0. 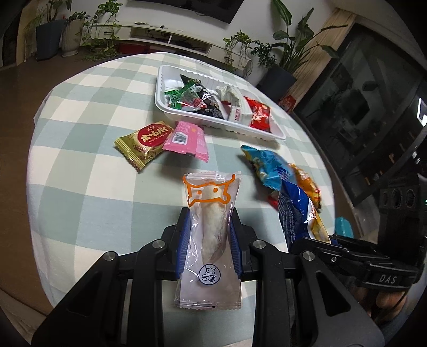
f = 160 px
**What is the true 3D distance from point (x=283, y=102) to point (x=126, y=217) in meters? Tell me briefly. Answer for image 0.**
approx 2.72 m

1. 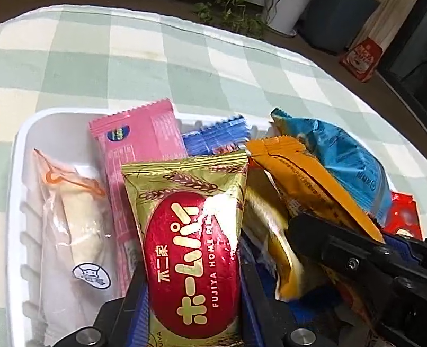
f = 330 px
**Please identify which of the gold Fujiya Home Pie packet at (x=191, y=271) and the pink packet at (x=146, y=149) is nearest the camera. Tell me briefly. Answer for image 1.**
The gold Fujiya Home Pie packet.

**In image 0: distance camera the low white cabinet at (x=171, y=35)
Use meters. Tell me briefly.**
Estimated at 1.47 m.

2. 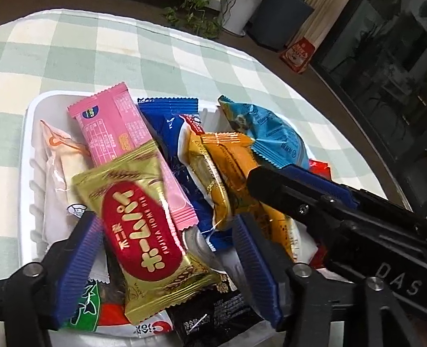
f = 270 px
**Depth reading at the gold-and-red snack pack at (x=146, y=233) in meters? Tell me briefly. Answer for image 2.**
About 0.13 m.

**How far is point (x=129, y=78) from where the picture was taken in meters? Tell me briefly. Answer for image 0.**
It's roughly 0.30 m from the lens.

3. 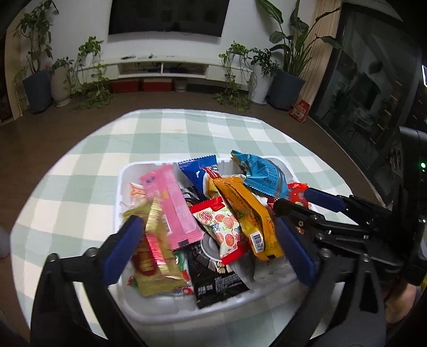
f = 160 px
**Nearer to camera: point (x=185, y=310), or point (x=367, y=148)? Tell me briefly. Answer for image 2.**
Closer: point (x=185, y=310)

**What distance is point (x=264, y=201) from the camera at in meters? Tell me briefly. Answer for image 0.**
Depth: 0.24 m.

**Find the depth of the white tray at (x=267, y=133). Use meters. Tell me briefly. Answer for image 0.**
The depth is 0.32 m.

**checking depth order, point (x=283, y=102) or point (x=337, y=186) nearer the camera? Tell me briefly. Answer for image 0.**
That would be point (x=337, y=186).

